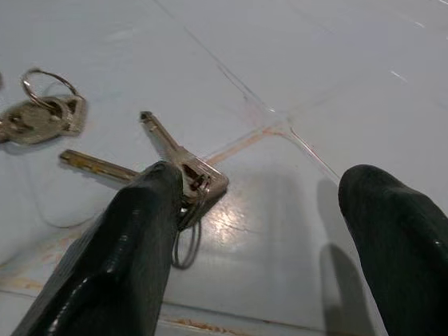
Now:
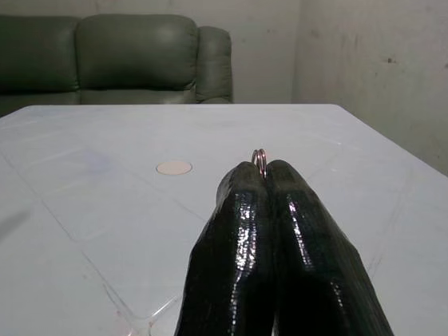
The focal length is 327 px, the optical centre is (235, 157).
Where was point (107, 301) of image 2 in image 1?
[226, 83]
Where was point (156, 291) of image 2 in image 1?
[289, 88]
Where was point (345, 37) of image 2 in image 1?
out of view
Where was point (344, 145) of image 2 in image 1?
out of view
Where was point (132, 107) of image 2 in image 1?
out of view
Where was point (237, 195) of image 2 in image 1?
on the gripper
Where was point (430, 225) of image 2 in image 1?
out of view
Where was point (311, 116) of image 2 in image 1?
out of view
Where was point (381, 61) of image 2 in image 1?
out of view
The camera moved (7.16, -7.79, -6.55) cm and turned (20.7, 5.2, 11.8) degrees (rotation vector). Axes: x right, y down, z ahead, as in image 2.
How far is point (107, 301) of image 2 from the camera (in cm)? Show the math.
In image 1: (226, 83)
Lens distortion: small
With the camera's turn undone = (226, 83) rotated by (-20.7, -5.2, -11.8) degrees = (194, 208)
Parallax in y = 208 − 301 = -93 px
Pixels from centre = 208 − 157 = 51 px
Depth = (focal length × move down − pixels from centre × move ahead) / parallax = (327 × (-7.79) − 51 × (-6.55)) / (-93) = (-2547.33 − (-334.05)) / (-93) = -2213.28 / (-93) = 23.8 cm
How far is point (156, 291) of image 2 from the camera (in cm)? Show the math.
In image 1: (289, 88)
Lens distortion: small
With the camera's turn undone = (289, 88) rotated by (-20.7, -5.2, -11.8) degrees = (255, 201)
Parallax in x = 255 − 156 = 99 px
Pixels from centre = 255 − 235 = 20 px
Depth = (focal length × move right − pixels from centre × move ahead) / parallax = (327 × 7.16 − 20 × (-6.55)) / 99 = (2341.32 − (-131)) / 99 = 2472.32 / 99 = 25.0 cm
